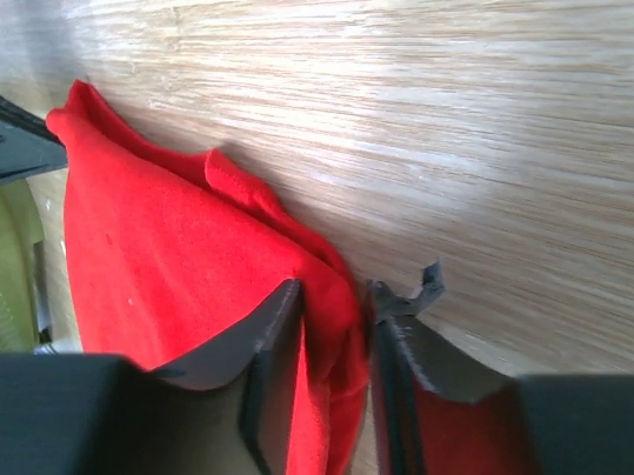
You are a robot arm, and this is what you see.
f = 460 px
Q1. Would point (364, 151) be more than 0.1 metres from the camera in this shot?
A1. yes

